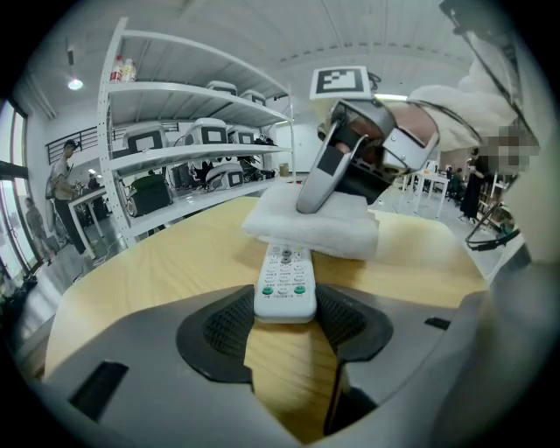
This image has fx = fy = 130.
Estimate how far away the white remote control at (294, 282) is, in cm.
10.1
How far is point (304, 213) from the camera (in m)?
0.142
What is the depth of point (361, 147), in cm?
11.5
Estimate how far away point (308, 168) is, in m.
5.355
